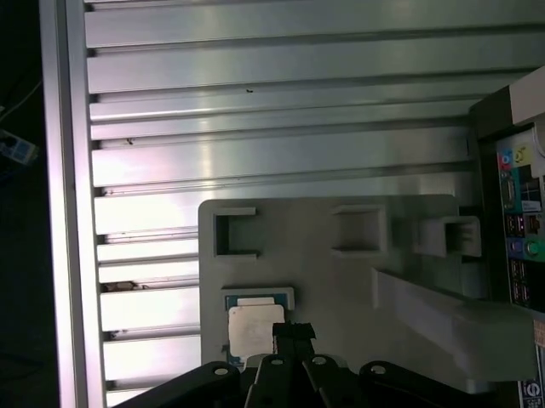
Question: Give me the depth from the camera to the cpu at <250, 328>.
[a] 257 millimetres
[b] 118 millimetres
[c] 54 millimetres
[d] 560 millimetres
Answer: [a]

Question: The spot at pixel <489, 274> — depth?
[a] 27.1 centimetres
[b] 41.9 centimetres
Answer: [a]

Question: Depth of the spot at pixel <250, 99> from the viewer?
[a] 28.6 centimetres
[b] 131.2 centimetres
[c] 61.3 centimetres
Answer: [a]

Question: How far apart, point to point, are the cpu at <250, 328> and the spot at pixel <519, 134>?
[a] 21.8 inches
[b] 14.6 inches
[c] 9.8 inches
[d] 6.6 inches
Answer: [c]

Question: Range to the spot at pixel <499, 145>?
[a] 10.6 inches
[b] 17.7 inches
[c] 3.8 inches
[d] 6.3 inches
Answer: [a]

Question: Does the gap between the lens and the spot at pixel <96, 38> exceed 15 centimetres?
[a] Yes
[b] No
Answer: [a]

